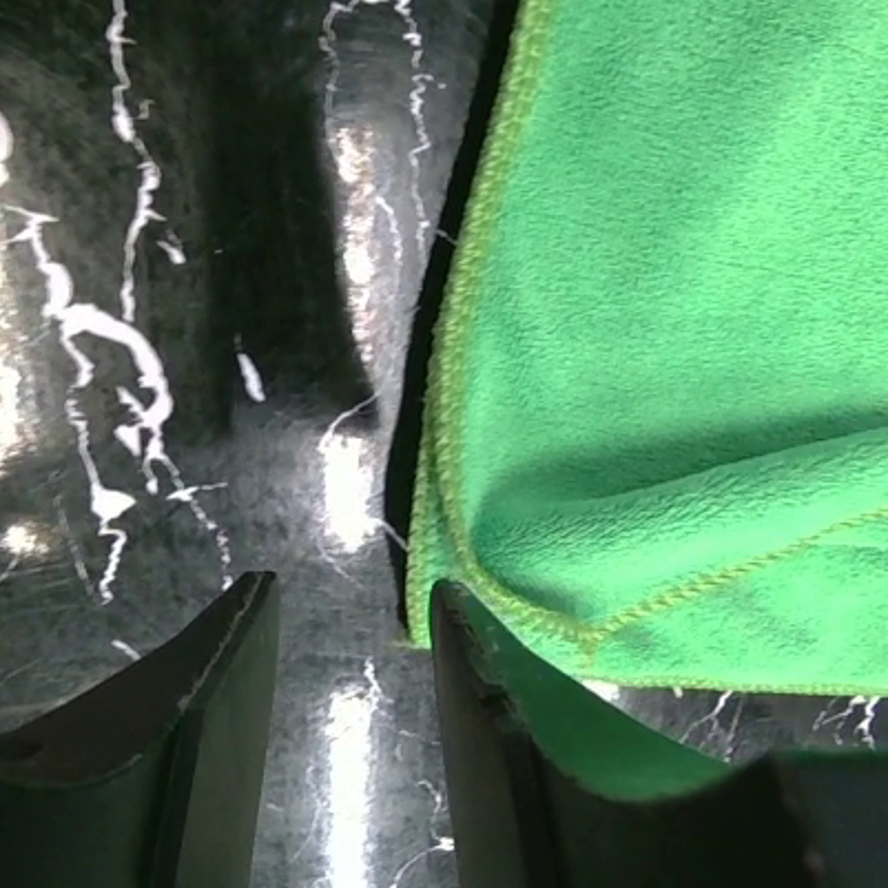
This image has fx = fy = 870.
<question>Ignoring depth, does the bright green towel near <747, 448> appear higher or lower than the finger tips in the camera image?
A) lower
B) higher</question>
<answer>B)</answer>
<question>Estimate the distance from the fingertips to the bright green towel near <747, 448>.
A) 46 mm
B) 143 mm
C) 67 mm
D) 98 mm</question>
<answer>D)</answer>
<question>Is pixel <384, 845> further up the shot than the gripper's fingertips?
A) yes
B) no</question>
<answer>B)</answer>
